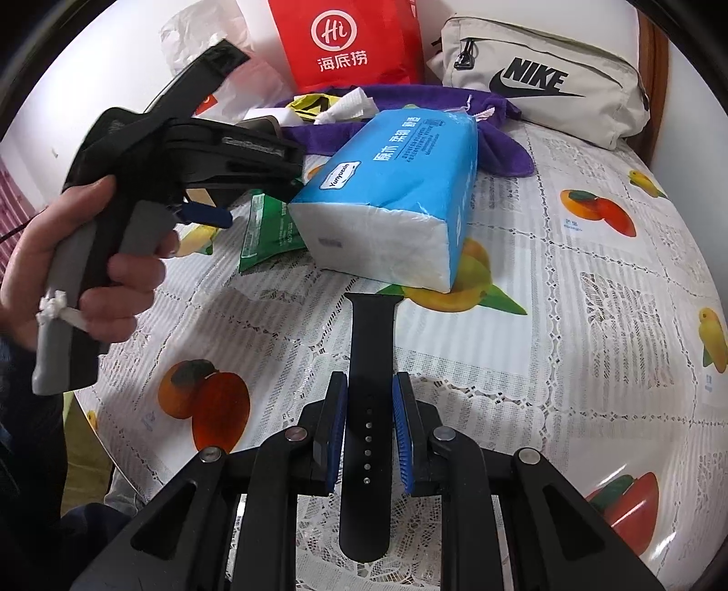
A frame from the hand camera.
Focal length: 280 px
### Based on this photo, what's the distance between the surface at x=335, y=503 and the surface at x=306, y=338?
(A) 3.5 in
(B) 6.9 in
A

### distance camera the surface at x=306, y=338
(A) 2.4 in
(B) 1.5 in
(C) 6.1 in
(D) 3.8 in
C

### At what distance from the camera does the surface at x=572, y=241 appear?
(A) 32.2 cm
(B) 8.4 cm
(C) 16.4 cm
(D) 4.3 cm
C

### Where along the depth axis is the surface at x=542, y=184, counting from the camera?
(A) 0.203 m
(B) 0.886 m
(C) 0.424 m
A

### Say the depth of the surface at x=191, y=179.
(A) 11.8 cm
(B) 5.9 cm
A

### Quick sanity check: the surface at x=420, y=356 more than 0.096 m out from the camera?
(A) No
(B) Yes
B

